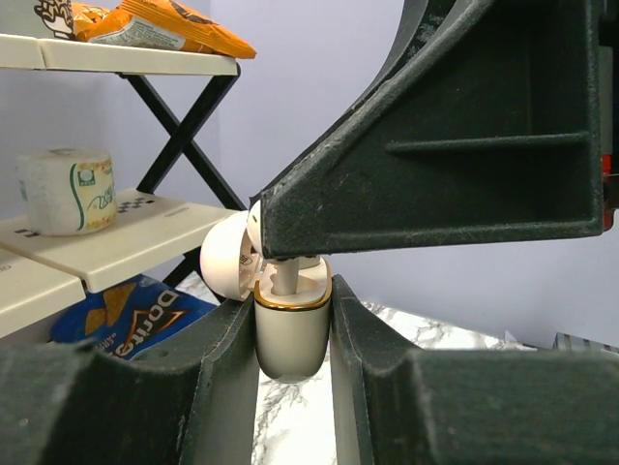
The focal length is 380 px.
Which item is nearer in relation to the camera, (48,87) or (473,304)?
(48,87)

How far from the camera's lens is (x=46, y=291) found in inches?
12.92

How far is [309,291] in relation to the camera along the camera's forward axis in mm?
109

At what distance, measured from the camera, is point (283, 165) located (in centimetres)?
81.5

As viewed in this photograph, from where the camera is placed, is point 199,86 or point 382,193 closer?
point 382,193

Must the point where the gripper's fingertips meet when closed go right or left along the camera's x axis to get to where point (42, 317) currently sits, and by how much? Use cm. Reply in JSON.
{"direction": "left", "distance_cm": 22.8}

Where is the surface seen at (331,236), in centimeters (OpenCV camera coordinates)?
(0.4, 0.0, 7.9)

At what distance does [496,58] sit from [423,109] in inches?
0.94

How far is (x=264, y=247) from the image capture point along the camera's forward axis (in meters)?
0.08

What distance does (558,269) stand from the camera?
0.63 m

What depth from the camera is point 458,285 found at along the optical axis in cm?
71.6

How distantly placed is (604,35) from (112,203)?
528mm

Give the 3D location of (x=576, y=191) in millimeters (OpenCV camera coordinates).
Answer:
(61, -11, 86)

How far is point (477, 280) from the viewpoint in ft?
2.28

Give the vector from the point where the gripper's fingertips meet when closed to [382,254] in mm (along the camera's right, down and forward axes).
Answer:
(150, 16, 624)

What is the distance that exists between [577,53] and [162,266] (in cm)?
76.6

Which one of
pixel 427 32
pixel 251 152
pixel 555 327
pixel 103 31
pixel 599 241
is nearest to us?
pixel 427 32

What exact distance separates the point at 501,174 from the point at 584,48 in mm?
32

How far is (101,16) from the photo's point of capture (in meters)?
0.43

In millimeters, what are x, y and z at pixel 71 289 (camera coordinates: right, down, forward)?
(-221, 48, 344)

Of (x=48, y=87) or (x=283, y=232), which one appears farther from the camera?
(x=48, y=87)

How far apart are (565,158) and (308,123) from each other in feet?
2.31

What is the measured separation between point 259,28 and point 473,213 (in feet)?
2.56

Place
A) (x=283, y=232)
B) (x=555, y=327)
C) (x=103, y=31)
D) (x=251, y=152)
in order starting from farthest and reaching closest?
(x=251, y=152)
(x=555, y=327)
(x=103, y=31)
(x=283, y=232)

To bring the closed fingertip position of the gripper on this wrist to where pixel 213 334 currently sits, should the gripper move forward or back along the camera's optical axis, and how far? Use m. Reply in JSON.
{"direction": "back", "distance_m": 0.064}

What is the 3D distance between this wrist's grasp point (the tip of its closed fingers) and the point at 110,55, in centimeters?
31.0

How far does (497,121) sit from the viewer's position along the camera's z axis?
8.9cm
